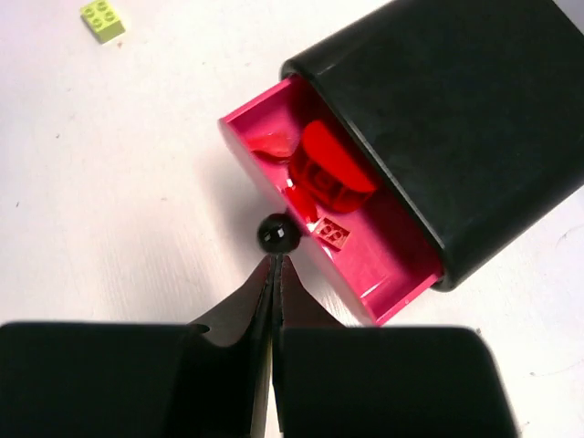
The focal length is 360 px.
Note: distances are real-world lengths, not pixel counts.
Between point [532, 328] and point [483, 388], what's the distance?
roughly 45.9 cm
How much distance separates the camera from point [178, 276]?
37.7 cm.
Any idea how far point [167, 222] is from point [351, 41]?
They're about 25.9 cm apart.
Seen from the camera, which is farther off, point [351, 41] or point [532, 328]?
Point [532, 328] is further away.
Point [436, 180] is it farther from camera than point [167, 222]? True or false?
False
